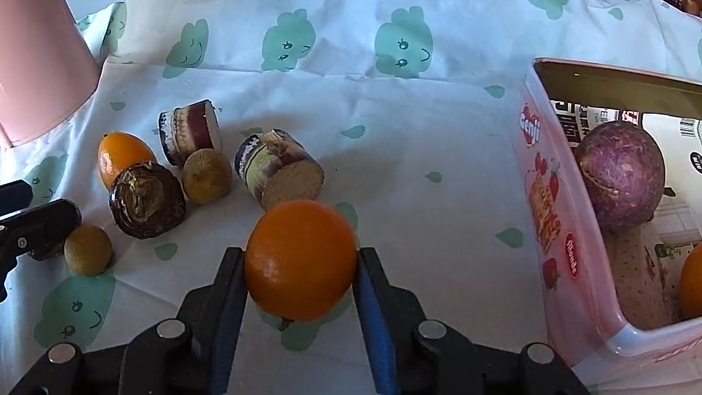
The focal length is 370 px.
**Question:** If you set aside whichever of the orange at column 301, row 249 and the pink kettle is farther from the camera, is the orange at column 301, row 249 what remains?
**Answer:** yes

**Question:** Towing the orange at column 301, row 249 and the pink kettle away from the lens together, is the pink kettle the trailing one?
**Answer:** no

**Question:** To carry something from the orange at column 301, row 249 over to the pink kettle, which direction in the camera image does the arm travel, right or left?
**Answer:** left

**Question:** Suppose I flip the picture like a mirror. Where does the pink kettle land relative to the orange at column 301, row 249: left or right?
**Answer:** right

